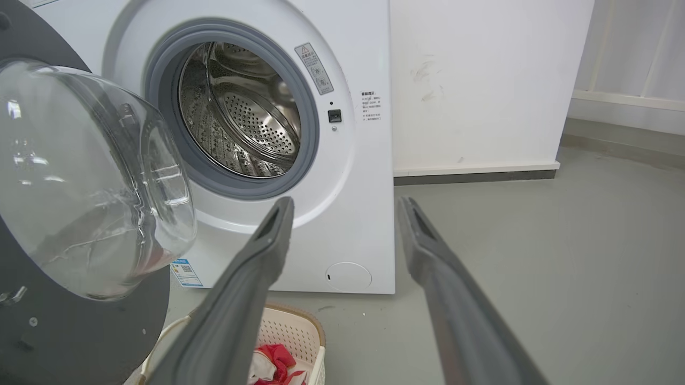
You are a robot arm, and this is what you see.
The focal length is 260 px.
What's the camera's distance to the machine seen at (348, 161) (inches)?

Around 19.5in.

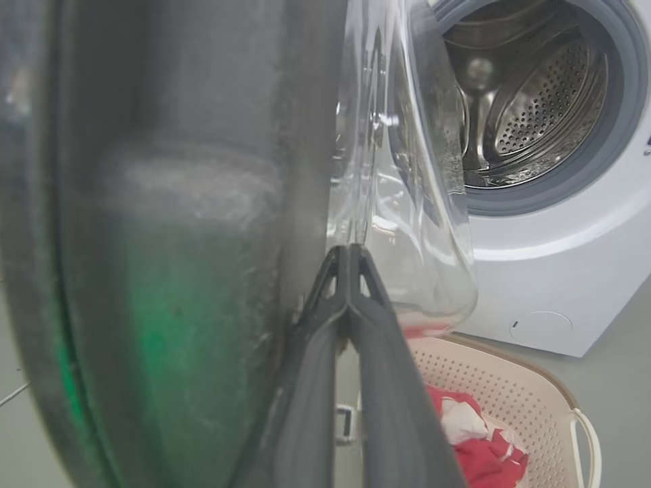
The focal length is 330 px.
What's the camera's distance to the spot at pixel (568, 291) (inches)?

Around 21.9in.

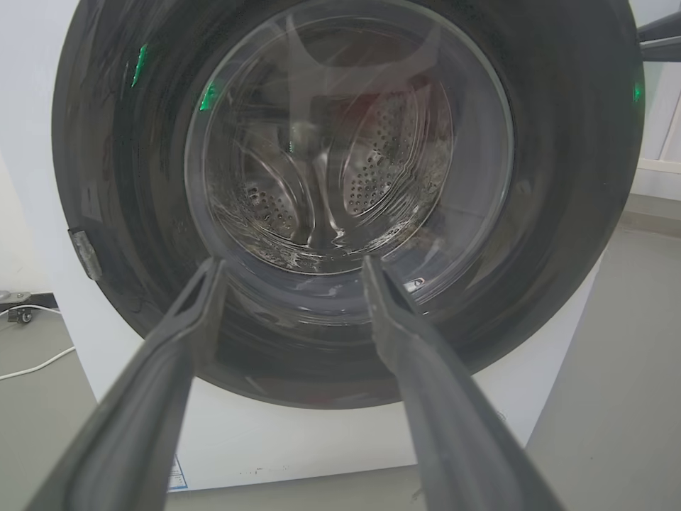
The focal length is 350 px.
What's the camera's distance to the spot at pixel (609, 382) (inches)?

Around 30.1in.

